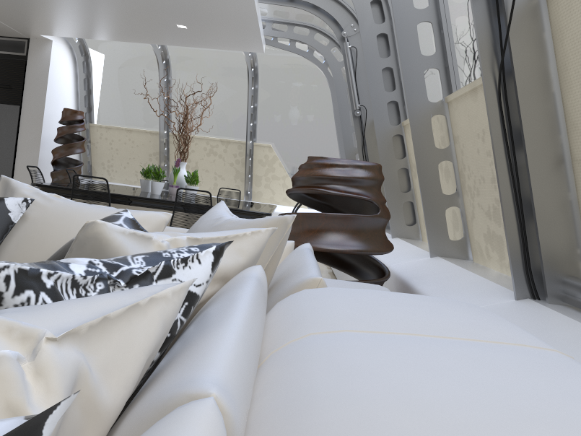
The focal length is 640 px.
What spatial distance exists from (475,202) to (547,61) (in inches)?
56.2

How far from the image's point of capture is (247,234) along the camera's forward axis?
4.96ft

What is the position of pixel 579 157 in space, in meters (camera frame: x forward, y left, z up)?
(2.31, -1.06, 0.22)

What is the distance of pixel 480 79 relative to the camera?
10.6 feet

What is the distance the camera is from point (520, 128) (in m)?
2.43

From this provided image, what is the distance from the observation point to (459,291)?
2.90 m

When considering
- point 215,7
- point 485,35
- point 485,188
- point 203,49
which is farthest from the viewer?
point 203,49

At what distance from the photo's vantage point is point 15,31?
9929mm

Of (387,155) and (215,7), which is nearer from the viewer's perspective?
(387,155)

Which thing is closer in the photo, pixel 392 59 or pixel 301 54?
pixel 392 59

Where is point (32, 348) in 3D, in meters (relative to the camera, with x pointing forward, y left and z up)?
(0.58, 0.23, -0.12)

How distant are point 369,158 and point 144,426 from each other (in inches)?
258

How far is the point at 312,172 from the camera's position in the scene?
3.24 metres

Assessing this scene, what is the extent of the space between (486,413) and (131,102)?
11.2 m

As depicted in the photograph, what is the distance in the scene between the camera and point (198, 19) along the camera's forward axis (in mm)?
7618

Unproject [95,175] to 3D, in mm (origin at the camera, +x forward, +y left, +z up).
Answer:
(11738, 3553, 786)

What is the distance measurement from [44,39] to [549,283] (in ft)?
32.1

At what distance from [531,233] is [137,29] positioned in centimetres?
733

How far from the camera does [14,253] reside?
1987mm

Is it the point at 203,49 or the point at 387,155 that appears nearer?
the point at 387,155

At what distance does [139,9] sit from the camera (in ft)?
24.7

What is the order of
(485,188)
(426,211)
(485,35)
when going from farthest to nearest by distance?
(426,211)
(485,188)
(485,35)

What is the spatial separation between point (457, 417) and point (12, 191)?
6.23 feet
